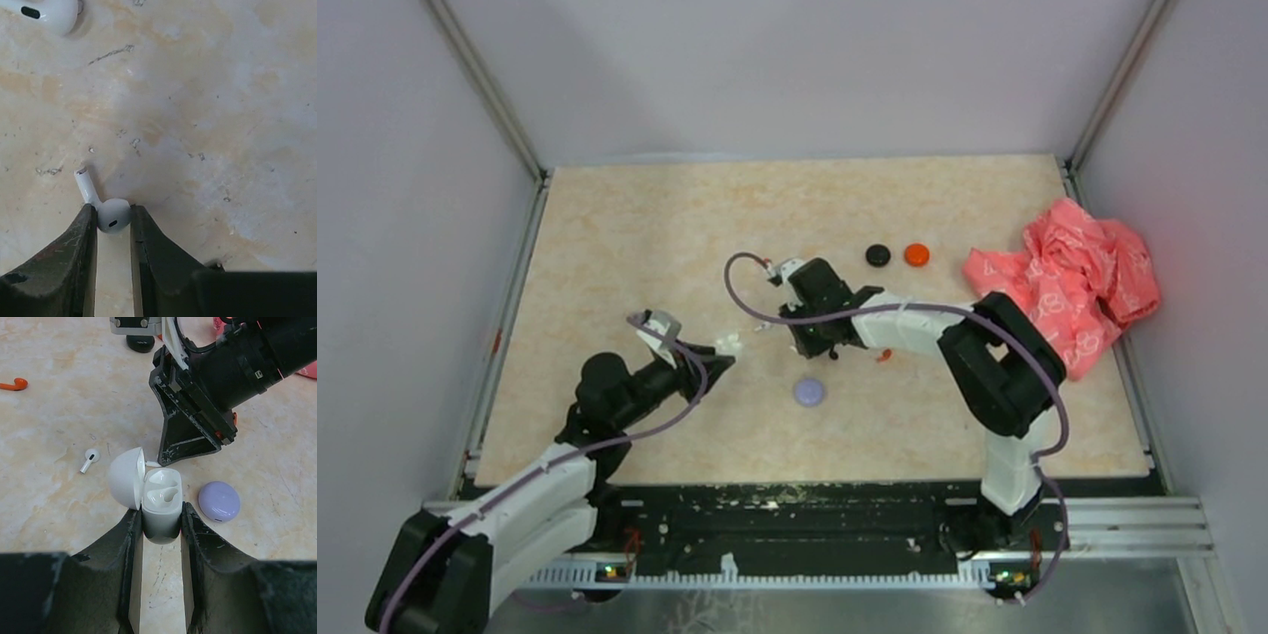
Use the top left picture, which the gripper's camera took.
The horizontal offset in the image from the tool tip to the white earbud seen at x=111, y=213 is 0.1 inches left.
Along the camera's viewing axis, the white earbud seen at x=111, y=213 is 5.9 inches out.
